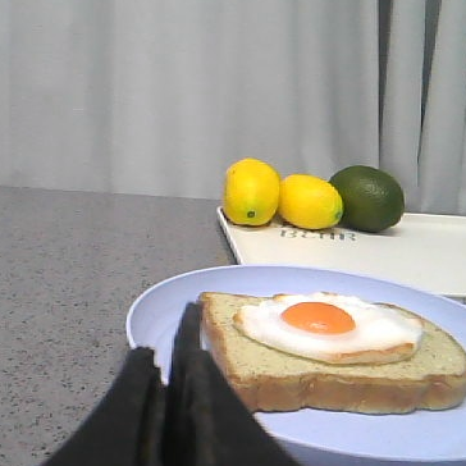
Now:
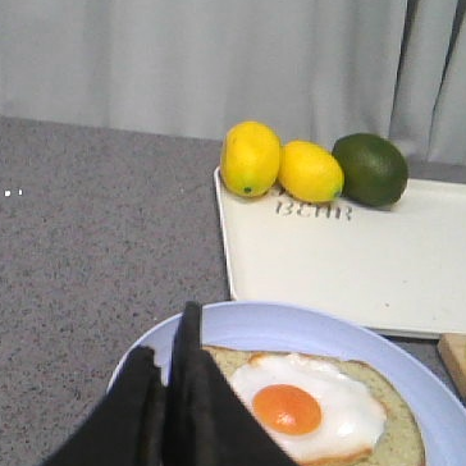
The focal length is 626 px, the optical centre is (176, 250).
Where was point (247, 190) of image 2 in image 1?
[251, 214]
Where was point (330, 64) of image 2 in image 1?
[316, 121]
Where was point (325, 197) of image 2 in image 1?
[327, 221]
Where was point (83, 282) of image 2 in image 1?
[95, 276]
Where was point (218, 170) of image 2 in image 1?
[220, 208]
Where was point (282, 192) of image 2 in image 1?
[284, 224]
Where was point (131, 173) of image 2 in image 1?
[135, 217]
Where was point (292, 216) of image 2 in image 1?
[298, 239]
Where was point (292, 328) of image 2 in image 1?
[312, 288]
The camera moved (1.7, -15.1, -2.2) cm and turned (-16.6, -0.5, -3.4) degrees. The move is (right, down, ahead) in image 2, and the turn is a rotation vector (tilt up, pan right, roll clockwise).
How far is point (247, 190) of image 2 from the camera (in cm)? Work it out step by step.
Match in image 1: (251, 214)
Lens distortion: small
Without the rotation = (251, 214) rotated by (16.6, 0.5, 3.4) degrees = (269, 29)
Parallax in y = 29 - 190 = -161 px
Pixels from centre = 29 - 250 = -221 px
Depth = (focal length * move down - pixels from centre * move ahead) / parallax = (626 * (-15.1) - (-221) * (-2.2)) / (-161) = (-9452.6 - 486.2) / (-161) = -9938.8 / (-161) = 61.7 cm
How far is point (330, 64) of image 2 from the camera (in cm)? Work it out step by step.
Match in image 1: (316, 121)
Lens distortion: small
Without the rotation = (316, 121) rotated by (16.6, 0.5, 3.4) degrees = (352, -76)
Parallax in y = -76 - 64 = -140 px
Pixels from centre = -76 - 250 = -326 px
Depth = (focal length * move down - pixels from centre * move ahead) / parallax = (626 * (-15.1) - (-326) * (-2.2)) / (-140) = (-9452.6 - 717.2) / (-140) = -10169.8 / (-140) = 72.6 cm
